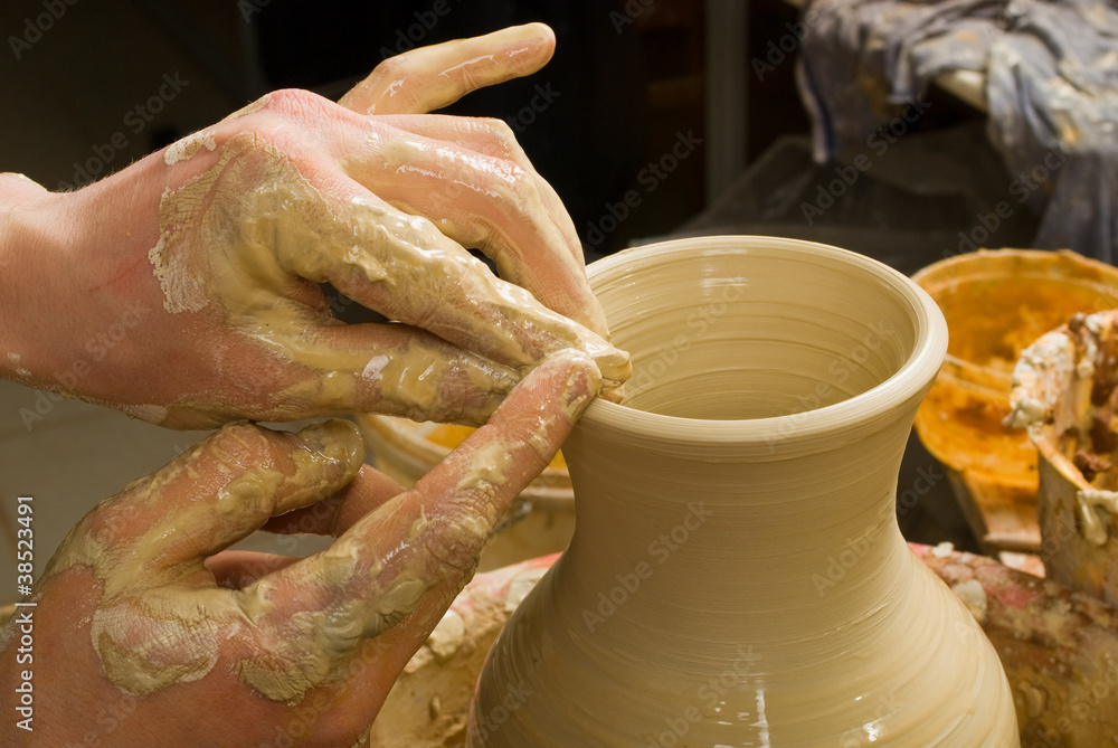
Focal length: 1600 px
Q1. For the log: distance between the clay pot rim near (807, 419) and the pot neck near (733, 531) (centimetres)? Answer in JSON.
A1. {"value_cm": 4.8}

Q2. For the log: distance between the point at (269, 351) and the point at (107, 300) (centimetres)? Answer in JSON.
A2. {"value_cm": 5.5}

Q3. For the log: distance between the point at (1073, 636) and the point at (1049, 356) (centimetres)? Answer in JSON.
A3. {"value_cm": 15.9}

Q4. Find the depth of the point at (269, 351). (Unit: centimetres) Answer in JSON.
A4. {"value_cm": 51.3}

Q5. what depth is the clay pot rim near (807, 419) at
(Unit: centimetres) Answer in JSON.
A5. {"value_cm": 50.4}

